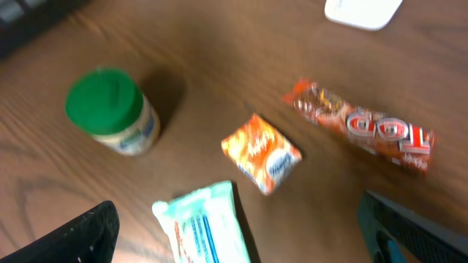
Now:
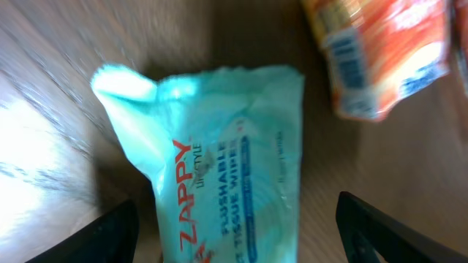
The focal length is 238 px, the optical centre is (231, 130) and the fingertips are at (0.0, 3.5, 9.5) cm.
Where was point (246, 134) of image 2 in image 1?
[205, 212]
